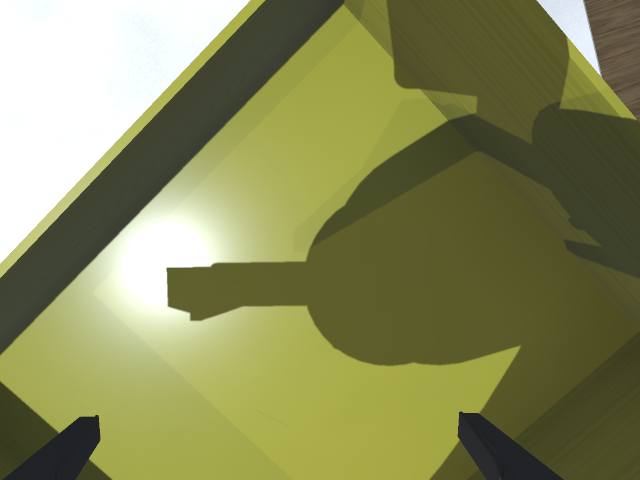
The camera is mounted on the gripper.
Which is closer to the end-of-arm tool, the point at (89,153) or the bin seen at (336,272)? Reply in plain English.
The fingertips lie closer to one of the point at (89,153) and the bin seen at (336,272): the bin seen at (336,272).
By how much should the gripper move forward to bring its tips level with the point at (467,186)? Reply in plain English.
Looking down the gripper's axis, the fingertips are behind the point at (467,186) by 69 mm.
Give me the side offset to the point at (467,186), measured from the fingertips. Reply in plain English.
The side offset from the fingertips to the point at (467,186) works out to 75 mm right.
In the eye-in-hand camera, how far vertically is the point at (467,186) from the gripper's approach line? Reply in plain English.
The vertical component of the point at (467,186)'s offset from the gripper axis, in the wrist image, is 59 mm up.
